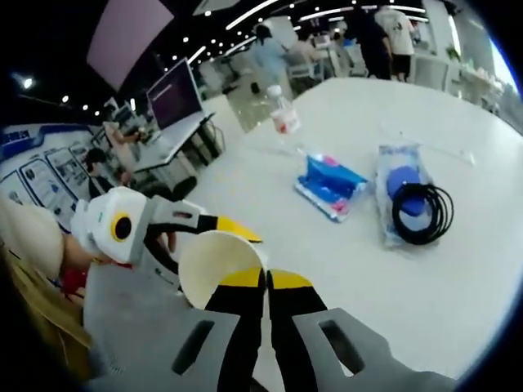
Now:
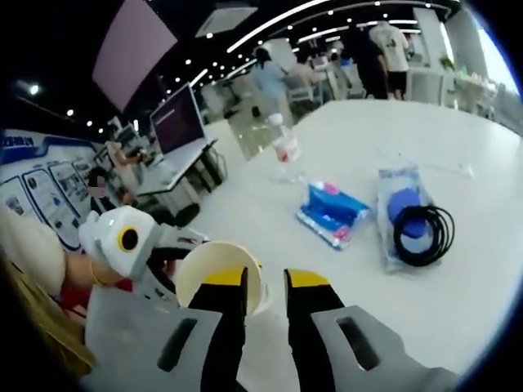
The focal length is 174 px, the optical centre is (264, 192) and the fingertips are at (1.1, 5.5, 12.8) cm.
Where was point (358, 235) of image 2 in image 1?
[356, 208]
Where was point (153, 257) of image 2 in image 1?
[149, 235]
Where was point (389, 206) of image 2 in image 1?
[388, 181]
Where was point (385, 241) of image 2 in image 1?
[383, 216]
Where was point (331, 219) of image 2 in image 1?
[330, 190]
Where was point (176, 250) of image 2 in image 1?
[174, 225]
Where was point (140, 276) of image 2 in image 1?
[138, 259]
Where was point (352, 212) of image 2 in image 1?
[351, 185]
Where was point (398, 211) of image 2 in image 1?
[397, 187]
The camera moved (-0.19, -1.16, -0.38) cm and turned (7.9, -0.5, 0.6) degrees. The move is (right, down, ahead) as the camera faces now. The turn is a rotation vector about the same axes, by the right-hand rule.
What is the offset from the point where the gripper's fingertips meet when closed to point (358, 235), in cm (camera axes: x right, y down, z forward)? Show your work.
In image 1: (356, 208)
Lens distortion: too large to triangulate
Depth by eye: about 25.8 cm
Right of the camera: about 15.9 cm
Down from the camera: about 7.3 cm
Offset = (right, down, depth) - fingertips = (15.9, 7.3, 25.8) - (1.1, 5.5, 12.8) = (14.8, 1.8, 13.0) cm
Between the fingers? no
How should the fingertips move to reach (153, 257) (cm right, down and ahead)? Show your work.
In image 1: (149, 235)
Lens distortion: too large to triangulate
Depth by eye: about 16.2 cm
Right of the camera: about -13.1 cm
Down from the camera: about 7.7 cm
Offset = (right, down, depth) - fingertips = (-13.1, 7.7, 16.2) - (1.1, 5.5, 12.8) = (-14.2, 2.2, 3.4) cm
Between the fingers? no
